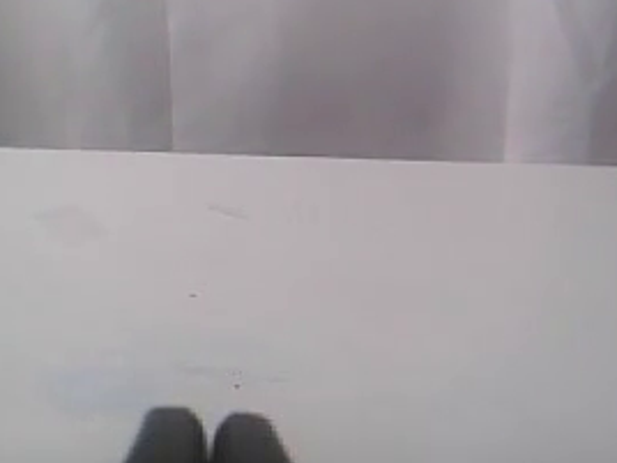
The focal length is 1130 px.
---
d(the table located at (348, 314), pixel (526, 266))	5 inches
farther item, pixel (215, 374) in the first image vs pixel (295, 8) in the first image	Pixel (295, 8) in the first image
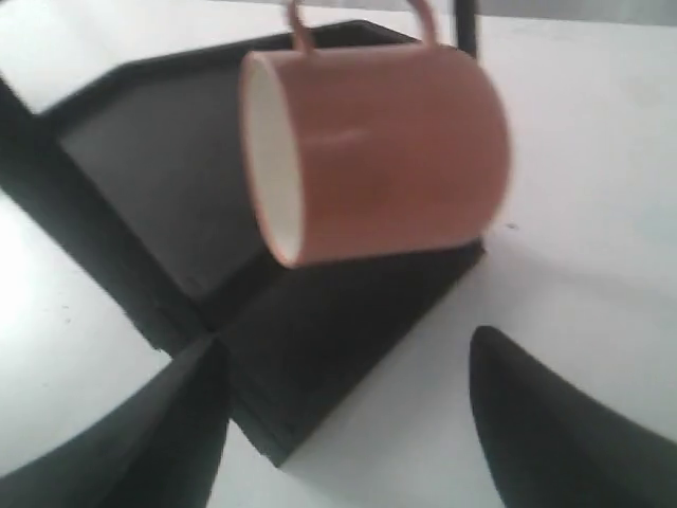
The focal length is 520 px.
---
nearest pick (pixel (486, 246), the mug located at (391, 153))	The mug located at (391, 153)
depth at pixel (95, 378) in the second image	16 inches
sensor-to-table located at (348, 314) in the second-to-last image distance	22 inches
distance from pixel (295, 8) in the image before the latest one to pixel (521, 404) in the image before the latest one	15 inches
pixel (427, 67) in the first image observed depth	32 inches
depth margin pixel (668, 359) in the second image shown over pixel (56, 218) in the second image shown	8 inches
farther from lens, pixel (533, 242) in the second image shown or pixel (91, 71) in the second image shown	Pixel (91, 71) in the second image shown
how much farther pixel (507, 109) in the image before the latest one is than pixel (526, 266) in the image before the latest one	8 inches
